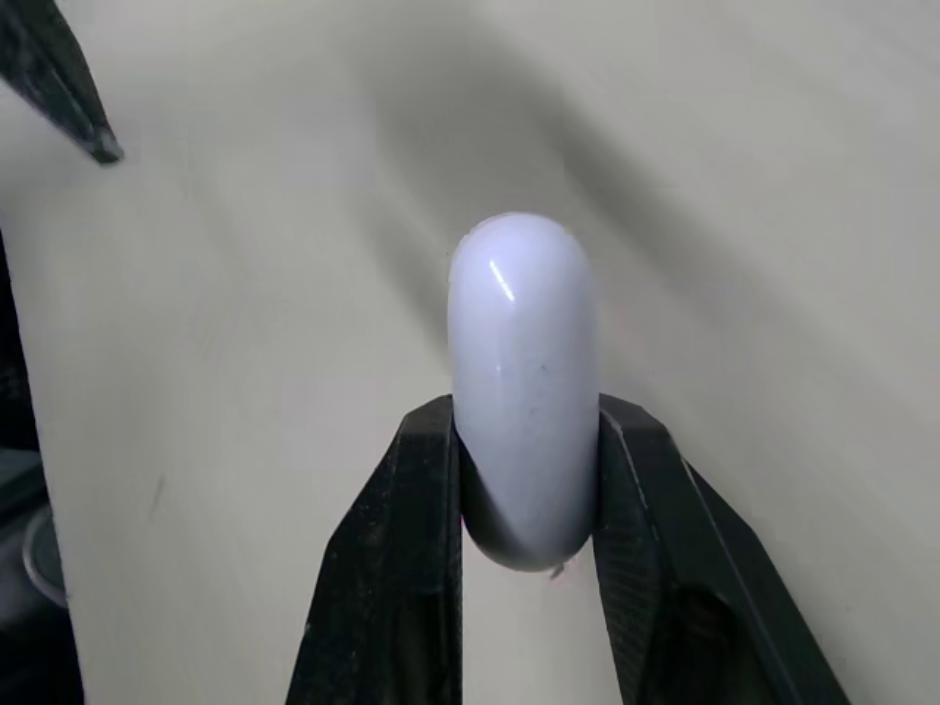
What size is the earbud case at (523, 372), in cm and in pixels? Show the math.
Real span ≈ 4.9 cm
Opposite edges: (515, 213), (534, 571)
Span in pixels = √((534 − 515)² + (571 − 213)²) = 359 px
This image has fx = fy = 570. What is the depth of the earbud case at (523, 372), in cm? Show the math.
Distance = focal length × real span ÷ span in pixels = 570 × 4.9 ÷ 359 = 7.8 cm
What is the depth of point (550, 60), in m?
0.26
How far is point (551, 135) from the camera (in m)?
0.24
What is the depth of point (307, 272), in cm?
24.1
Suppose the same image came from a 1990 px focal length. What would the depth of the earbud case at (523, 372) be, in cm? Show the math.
Distance = focal length × real span ÷ span in pixels = 1990 × 4.9 ÷ 359 = 27.2 cm
